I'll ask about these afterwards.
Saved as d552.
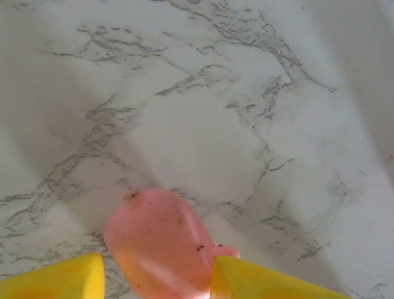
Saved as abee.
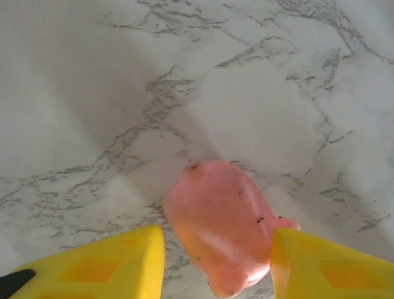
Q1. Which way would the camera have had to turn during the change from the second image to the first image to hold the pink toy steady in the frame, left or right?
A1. left

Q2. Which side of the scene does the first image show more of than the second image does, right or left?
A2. right

